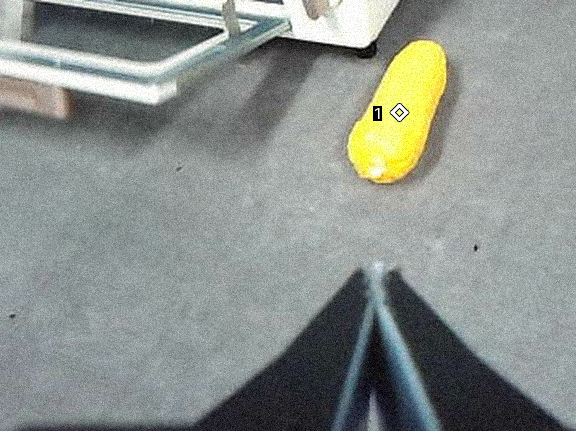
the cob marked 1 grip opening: 1.7 inches
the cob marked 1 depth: 18.3 inches
